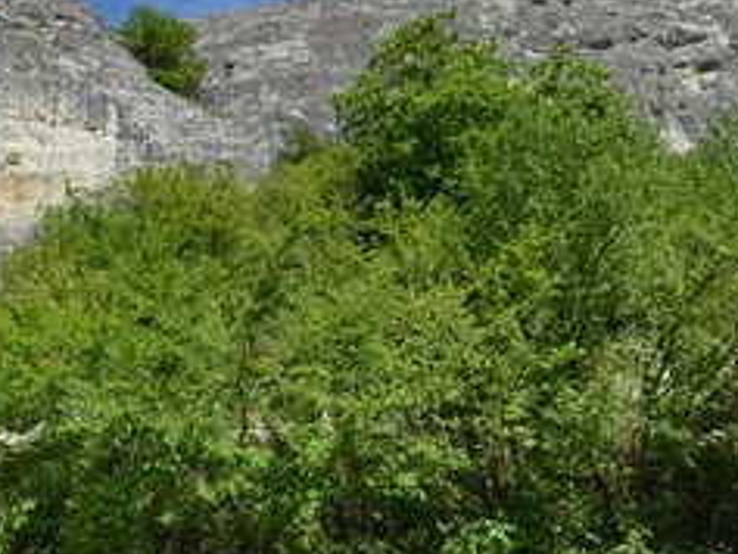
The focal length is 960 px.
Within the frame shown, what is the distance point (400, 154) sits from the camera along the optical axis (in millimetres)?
23849

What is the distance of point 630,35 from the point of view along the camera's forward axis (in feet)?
150

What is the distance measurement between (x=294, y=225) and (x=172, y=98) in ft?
72.6

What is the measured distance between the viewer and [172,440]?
337 inches

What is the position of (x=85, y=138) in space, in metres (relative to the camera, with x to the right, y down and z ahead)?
(-9.17, -4.51, 29.95)

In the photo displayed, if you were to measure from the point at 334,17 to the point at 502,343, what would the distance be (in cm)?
3758

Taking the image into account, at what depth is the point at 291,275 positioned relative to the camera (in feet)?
36.7

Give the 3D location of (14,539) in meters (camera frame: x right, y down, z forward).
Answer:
(-3.60, 2.69, 9.23)

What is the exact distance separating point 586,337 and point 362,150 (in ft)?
50.3

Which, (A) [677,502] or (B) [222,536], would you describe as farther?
(A) [677,502]

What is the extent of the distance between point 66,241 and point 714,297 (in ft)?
35.4

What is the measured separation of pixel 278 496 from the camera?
9276 mm

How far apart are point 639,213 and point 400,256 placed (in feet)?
8.75

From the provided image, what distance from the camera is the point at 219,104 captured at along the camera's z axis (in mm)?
39396

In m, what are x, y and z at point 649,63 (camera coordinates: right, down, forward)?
(11.61, -9.08, 43.85)

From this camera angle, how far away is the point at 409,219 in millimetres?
12209

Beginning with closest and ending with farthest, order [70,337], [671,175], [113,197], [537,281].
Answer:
[70,337]
[537,281]
[671,175]
[113,197]

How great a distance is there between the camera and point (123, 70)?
33583 millimetres

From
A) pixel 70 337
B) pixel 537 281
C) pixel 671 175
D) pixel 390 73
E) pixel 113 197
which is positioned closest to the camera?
pixel 70 337

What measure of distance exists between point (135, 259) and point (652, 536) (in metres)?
6.55

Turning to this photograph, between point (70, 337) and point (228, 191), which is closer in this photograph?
point (70, 337)

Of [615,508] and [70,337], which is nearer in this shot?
[70,337]

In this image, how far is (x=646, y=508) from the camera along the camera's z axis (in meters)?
11.7
